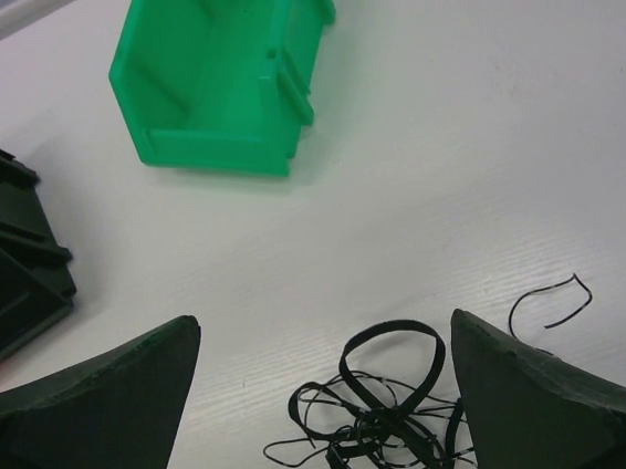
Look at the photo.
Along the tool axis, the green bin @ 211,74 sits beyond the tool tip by 27.3 cm.
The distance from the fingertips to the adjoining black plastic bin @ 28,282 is 26.3 cm.
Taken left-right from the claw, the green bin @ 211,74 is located 9.8 cm left.
